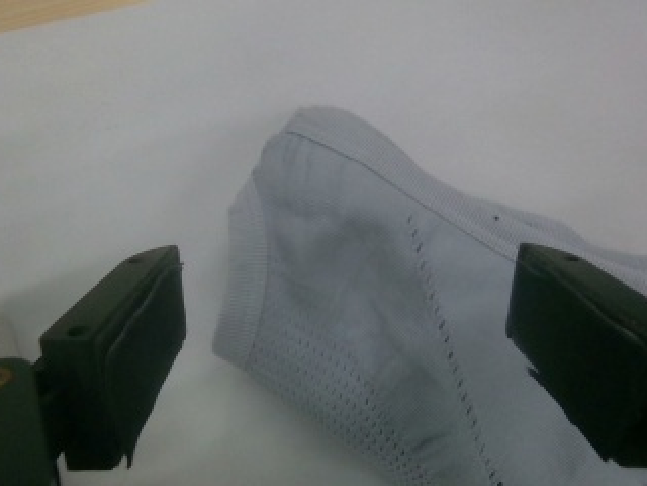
> How much distance separates the camera from pixel (273, 329)? (Unit: cm)
About 17.6 cm.
> Compare the depth of pixel (559, 335) and pixel (405, 150). Which is farther?
Pixel (405, 150).
> how far away is pixel (213, 235) from pixel (405, 150)
(Unit: cm)
About 10.9 cm.
> What's the distance to pixel (371, 120) from the camera position? (Unit: cm)
About 23.4 cm.
